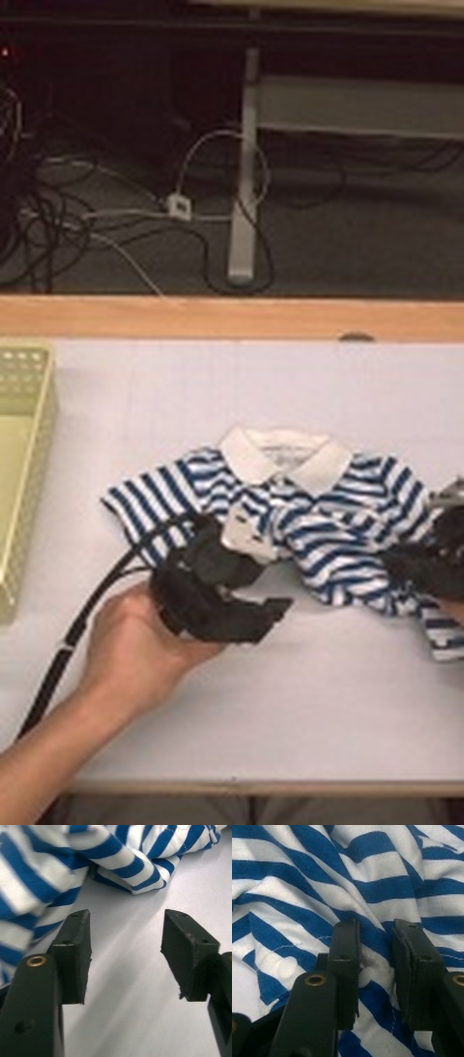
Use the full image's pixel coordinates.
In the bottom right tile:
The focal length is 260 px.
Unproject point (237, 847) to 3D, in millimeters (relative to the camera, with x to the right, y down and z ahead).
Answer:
(-43, -36, 99)

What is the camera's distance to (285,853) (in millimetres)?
120

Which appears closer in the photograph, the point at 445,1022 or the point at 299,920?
the point at 445,1022

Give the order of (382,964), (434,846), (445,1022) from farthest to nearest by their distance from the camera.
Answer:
(434,846)
(382,964)
(445,1022)

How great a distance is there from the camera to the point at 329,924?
0.330ft

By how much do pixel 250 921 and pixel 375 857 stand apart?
0.06 meters

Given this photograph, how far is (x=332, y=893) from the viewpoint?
0.347 feet

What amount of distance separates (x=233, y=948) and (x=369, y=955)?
0.06 meters

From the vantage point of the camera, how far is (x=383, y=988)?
0.09m

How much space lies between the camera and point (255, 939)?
0.332 feet

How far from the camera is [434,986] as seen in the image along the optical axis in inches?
2.85

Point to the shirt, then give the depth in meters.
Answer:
(459, 881), 0.109 meters

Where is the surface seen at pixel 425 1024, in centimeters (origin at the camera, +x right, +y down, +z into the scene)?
(2.3, 2.5, 7.6)

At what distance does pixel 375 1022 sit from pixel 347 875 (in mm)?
67

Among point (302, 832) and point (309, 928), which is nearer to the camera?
point (309, 928)

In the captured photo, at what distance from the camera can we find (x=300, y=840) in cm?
12.1

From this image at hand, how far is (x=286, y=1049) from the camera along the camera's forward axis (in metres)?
0.05

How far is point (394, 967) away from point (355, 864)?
5.5 centimetres
